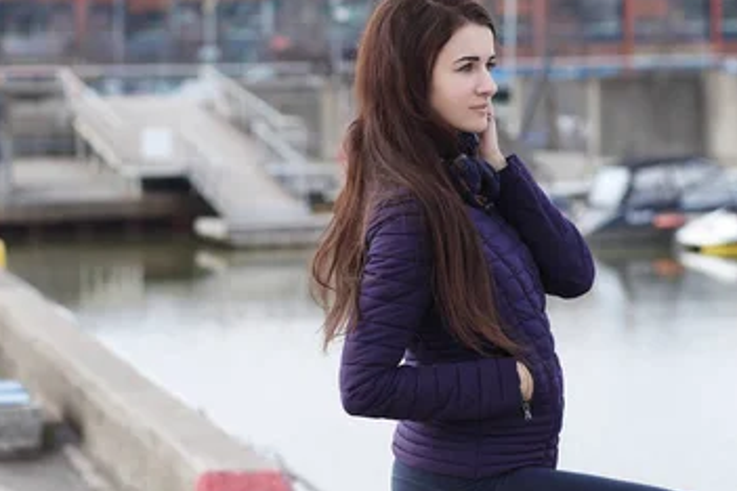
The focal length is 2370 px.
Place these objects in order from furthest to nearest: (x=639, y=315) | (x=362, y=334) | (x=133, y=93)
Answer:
(x=133, y=93)
(x=639, y=315)
(x=362, y=334)

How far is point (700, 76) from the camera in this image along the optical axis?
59.8 m

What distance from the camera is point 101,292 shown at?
34706mm

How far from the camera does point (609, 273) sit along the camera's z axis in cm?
3689

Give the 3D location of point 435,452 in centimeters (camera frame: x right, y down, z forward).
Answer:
(12, 37, 429)

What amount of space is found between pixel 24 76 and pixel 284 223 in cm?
2299

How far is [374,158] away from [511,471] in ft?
2.04

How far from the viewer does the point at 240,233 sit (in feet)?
136

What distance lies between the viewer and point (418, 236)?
4.25 m

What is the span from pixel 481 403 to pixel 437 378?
90mm

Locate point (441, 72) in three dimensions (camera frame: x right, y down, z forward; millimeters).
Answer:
(134, -316, 4344)

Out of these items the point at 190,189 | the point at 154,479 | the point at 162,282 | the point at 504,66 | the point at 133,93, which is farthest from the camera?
the point at 504,66

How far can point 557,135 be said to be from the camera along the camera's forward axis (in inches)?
2432

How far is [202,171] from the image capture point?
148 feet

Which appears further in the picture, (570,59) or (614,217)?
(570,59)

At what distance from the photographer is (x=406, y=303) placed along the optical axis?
4.25 metres

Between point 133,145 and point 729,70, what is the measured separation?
17.8 meters

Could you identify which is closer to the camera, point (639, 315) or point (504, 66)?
point (639, 315)

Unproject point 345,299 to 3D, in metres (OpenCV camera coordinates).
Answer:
(-0.04, 0.10, 4.36)

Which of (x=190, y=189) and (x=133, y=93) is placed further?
(x=133, y=93)

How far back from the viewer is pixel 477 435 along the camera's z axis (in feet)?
14.0

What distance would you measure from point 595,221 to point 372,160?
37052 mm

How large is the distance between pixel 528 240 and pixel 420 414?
43cm
